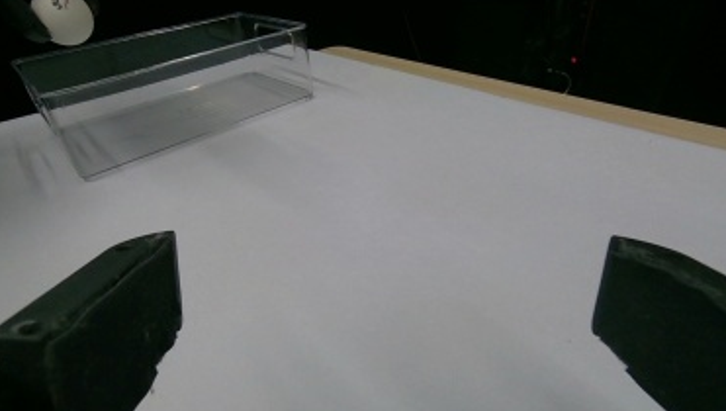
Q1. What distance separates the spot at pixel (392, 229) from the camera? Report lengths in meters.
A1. Approx. 0.275 m.

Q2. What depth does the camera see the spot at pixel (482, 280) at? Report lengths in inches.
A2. Approx. 9.2 in.

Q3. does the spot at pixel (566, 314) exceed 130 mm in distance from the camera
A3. Yes.

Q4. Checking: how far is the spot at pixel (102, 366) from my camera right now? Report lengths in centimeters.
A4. Approx. 6.1 cm.

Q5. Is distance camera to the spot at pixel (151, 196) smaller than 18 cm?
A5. No.

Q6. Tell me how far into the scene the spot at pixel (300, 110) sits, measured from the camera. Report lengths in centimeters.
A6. Approx. 46.1 cm.

